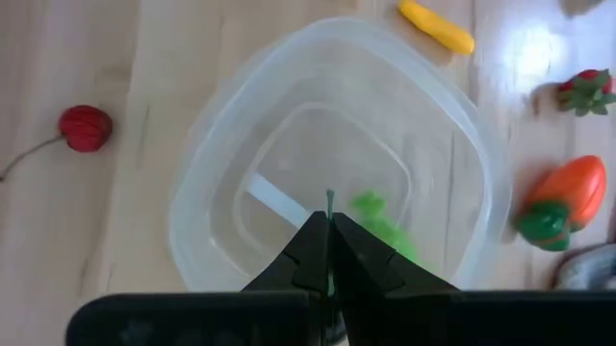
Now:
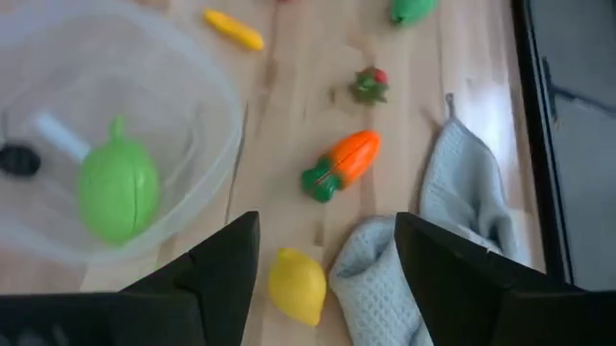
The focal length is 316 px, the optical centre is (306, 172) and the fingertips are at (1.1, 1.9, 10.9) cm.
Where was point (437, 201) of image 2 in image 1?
out of view
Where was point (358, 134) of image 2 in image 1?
[580, 160]
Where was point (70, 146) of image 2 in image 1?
[286, 211]
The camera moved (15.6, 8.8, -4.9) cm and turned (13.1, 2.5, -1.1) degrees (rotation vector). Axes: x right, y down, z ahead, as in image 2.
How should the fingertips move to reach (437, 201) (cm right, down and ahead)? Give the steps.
In image 1: out of view, so can't triangulate
Depth by eye ≈ 32.6 cm
Right of the camera = (x - centre x) * depth / focal length = (437 - 306) * 32.6 / 316 = 13.5 cm
Down from the camera = (y - centre y) * depth / focal length = (201 - 172) * 32.6 / 316 = 3.0 cm
Offset = (right, down, depth) - fingertips = (13.5, 3.0, 32.6) - (1.1, 1.9, 10.9) = (12.4, 1.1, 21.7) cm
Between the fingers? no
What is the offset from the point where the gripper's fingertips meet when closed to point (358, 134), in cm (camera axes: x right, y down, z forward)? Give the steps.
In image 1: (580, 160)
Lens distortion: small
Without the rotation = (580, 160) rotated by (-13.1, -2.5, 1.1) degrees = (561, 237)
Parallax in x = 561 - 358 = 203 px
Pixels from centre = 561 - 306 = 255 px
Depth = (focal length * move right - pixels from centre * move ahead) / parallax = (316 * 15.6 - 255 * (-4.9)) / 203 = (4929.6 - (-1249.5)) / 203 = 6179.1 / 203 = 30.4 cm
Right of the camera = (x - centre x) * depth / focal length = (358 - 306) * 30.4 / 316 = 5.0 cm
Down from the camera = (y - centre y) * depth / focal length = (134 - 172) * 30.4 / 316 = -3.7 cm
Offset = (right, down, depth) - fingertips = (5.0, -3.7, 30.4) - (1.1, 1.9, 10.9) = (3.9, -5.6, 19.5) cm
Between the fingers? no
